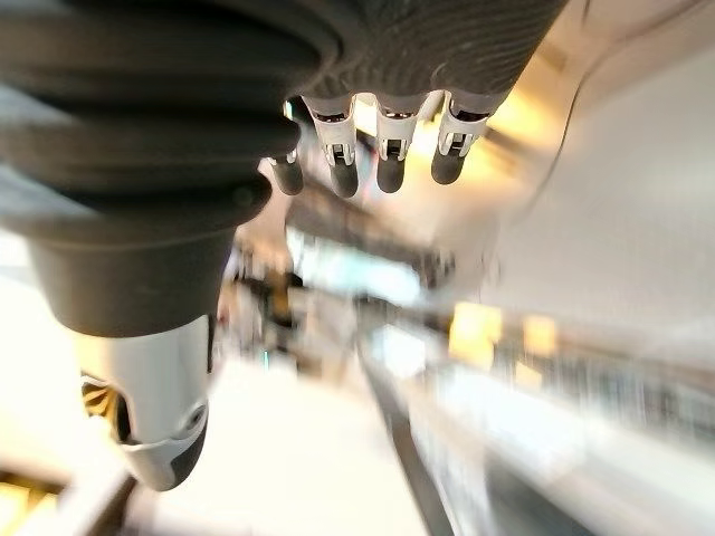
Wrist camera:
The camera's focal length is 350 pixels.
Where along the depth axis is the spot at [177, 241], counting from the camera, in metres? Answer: roughly 0.064 m
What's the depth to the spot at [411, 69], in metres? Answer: roughly 0.073 m
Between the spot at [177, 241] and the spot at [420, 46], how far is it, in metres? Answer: roughly 0.057 m
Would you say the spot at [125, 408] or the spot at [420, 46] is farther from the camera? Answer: the spot at [125, 408]
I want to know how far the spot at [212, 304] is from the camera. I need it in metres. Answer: roughly 0.084 m
